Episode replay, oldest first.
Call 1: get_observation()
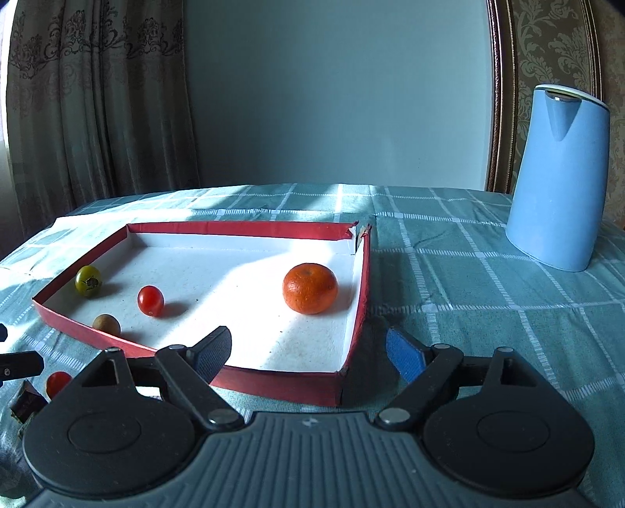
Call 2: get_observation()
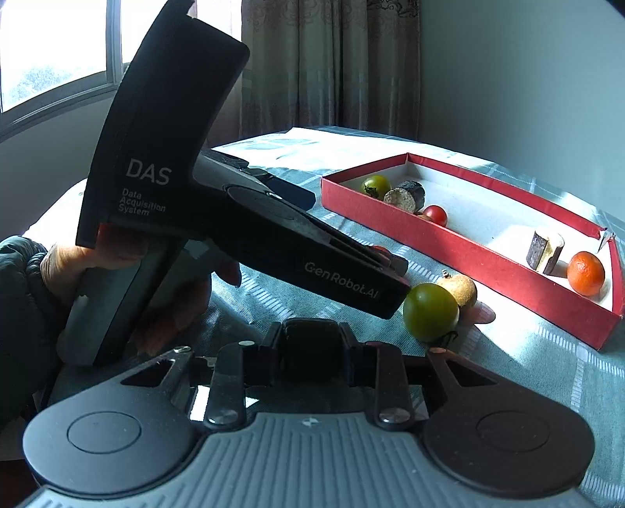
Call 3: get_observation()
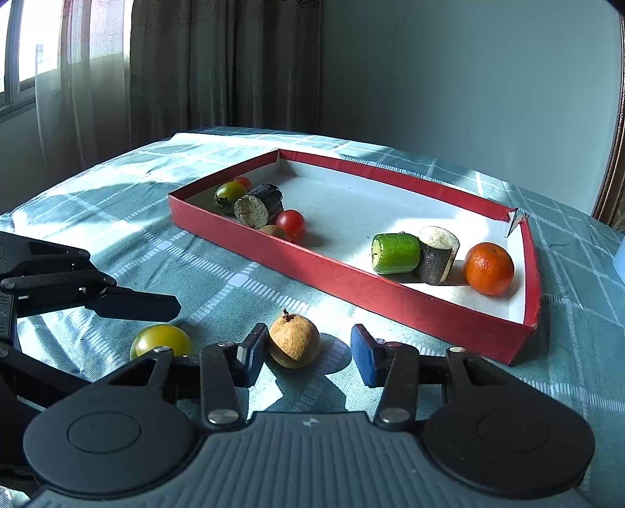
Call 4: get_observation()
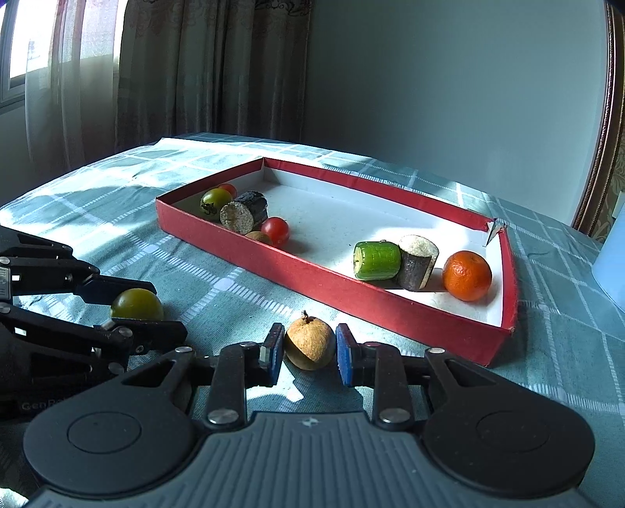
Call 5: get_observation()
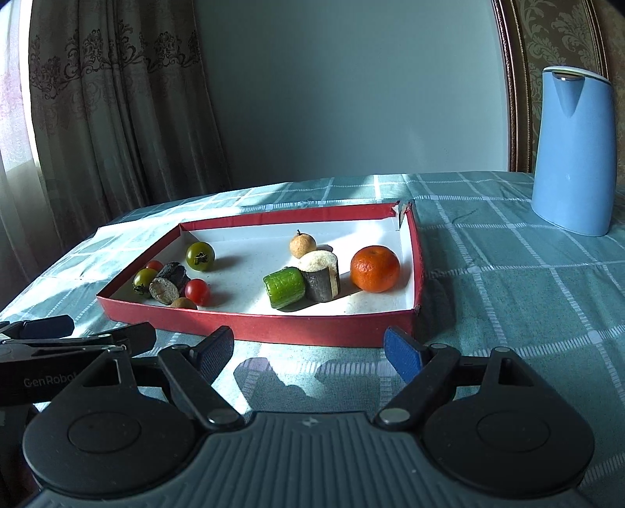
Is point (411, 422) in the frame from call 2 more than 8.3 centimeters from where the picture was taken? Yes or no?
no
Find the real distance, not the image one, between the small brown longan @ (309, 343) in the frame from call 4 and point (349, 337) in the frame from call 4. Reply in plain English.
Roughly 2.3 centimeters.
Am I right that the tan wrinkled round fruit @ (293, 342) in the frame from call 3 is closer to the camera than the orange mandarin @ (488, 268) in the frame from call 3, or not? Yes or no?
yes
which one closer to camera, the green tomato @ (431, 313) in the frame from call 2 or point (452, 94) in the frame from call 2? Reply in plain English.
Closer: the green tomato @ (431, 313) in the frame from call 2
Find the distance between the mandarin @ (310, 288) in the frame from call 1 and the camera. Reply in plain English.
Depth: 22.1 centimeters.
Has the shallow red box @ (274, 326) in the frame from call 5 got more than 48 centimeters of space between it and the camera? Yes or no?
no
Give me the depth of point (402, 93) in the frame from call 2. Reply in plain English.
It's 114.5 centimeters away.
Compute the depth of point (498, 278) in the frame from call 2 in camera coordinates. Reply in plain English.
That's 18.9 centimeters.
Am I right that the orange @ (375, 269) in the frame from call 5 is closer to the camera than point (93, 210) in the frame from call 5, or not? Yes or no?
yes
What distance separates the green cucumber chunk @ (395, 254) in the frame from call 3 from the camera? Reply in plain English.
It's 20.3 centimeters away.
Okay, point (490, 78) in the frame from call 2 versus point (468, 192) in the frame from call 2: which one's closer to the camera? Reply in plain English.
point (468, 192) in the frame from call 2
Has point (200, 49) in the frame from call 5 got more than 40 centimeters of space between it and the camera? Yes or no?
yes
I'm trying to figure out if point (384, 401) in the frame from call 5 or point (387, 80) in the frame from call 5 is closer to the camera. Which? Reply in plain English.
Point (384, 401) in the frame from call 5 is closer to the camera.
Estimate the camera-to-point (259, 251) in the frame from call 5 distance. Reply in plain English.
I'd say 34.8 centimeters.
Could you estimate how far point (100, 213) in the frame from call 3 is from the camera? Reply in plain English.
29.4 centimeters.
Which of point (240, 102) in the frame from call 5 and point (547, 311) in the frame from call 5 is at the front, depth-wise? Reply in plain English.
Point (547, 311) in the frame from call 5 is nearer.
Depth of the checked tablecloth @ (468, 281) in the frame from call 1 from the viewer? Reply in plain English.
Somewhere near 26.2 centimeters.
